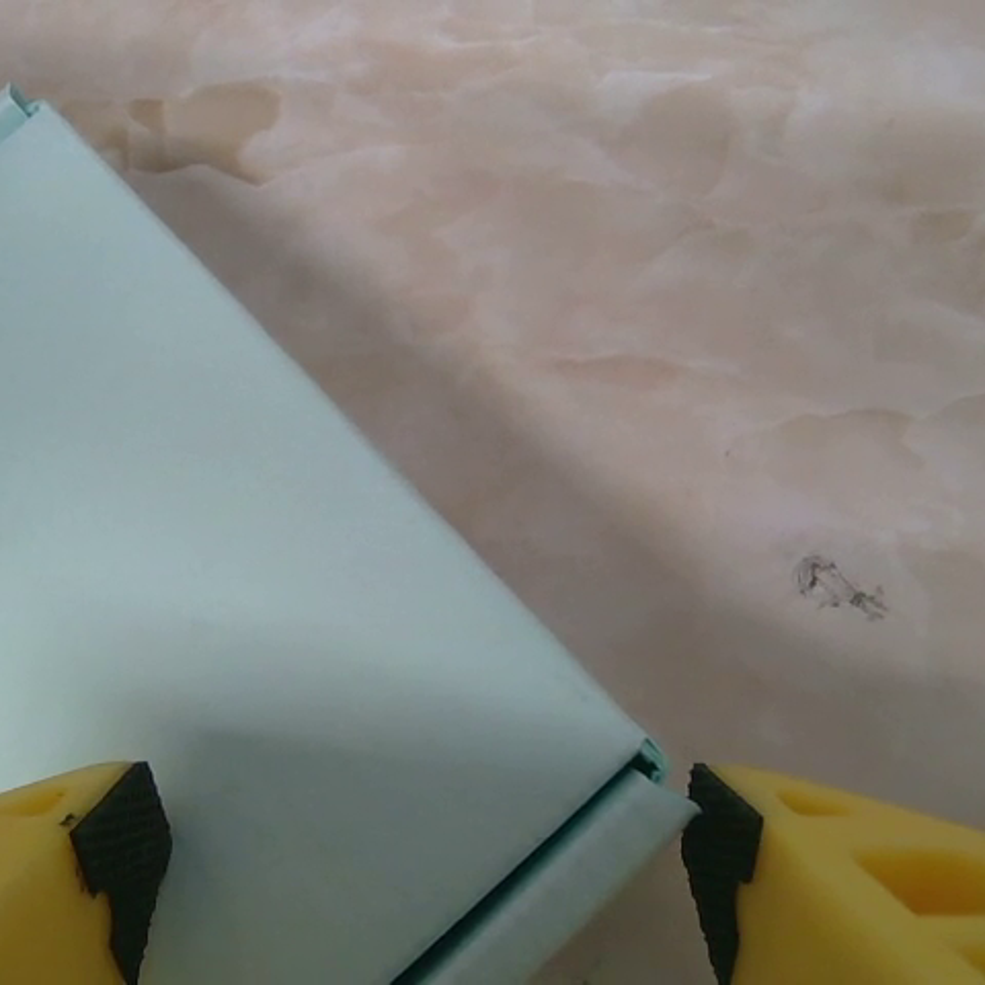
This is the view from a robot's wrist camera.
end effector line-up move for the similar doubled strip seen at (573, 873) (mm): 16 to the right, then 1 down
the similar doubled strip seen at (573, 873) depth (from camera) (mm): 87
